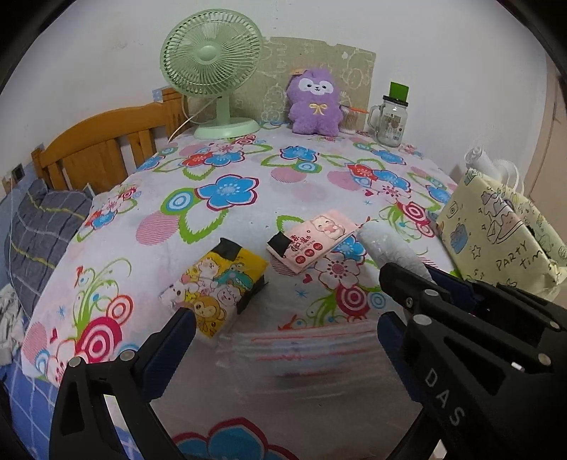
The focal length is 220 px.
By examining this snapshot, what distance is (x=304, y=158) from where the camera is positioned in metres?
0.366

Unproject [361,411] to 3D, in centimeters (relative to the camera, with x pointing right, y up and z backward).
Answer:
(4.8, -10.5, -10.4)

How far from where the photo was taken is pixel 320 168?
33.8 centimetres

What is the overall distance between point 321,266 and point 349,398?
0.114m

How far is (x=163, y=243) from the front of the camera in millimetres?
200

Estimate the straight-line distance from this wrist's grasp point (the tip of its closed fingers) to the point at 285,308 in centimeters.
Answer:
3.1

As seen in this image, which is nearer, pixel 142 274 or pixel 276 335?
pixel 276 335

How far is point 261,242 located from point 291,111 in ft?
1.410

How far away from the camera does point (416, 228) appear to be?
24.2 centimetres

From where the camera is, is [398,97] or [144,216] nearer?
[144,216]

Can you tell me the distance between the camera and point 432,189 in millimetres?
334

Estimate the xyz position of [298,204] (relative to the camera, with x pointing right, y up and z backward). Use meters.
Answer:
(0.016, 0.051, -0.257)

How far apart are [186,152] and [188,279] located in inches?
13.99

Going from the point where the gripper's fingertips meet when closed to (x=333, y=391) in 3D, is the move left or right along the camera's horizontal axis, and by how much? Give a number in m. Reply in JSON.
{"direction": "right", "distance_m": 0.031}

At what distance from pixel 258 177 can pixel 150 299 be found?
22.1 cm

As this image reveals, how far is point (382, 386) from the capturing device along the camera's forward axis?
0.379 ft

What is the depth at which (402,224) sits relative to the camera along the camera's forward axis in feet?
0.802

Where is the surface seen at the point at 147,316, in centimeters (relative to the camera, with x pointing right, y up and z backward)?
(-11.0, -5.5, -14.2)

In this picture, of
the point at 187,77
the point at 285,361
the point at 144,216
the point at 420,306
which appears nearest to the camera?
the point at 420,306

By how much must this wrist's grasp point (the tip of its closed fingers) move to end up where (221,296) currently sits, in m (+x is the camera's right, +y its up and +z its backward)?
(-0.042, 0.002, -0.005)

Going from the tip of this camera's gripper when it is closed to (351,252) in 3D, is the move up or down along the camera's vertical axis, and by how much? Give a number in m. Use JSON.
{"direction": "up", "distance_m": 0.030}

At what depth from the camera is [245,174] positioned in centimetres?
31.1

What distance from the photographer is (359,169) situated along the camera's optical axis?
352 mm

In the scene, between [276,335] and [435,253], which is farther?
[435,253]

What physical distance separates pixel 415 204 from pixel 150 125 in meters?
0.743

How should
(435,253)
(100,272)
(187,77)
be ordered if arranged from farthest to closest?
(187,77) > (435,253) > (100,272)
